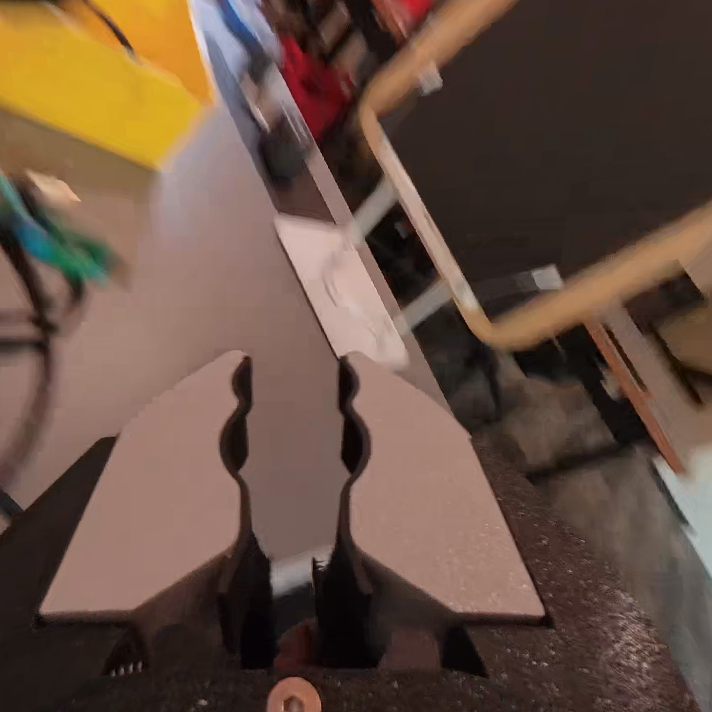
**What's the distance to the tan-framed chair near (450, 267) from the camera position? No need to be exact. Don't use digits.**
five hundred twenty-five millimetres

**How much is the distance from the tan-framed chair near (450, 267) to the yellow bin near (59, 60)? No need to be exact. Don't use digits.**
four hundred two millimetres

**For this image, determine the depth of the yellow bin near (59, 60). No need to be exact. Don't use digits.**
three hundred seventy millimetres

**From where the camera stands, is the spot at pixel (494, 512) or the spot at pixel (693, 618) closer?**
the spot at pixel (494, 512)

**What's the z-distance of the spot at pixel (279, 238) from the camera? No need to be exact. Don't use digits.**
six hundred eleven millimetres

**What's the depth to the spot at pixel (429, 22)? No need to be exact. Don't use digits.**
one thousand five hundred fifty-one millimetres

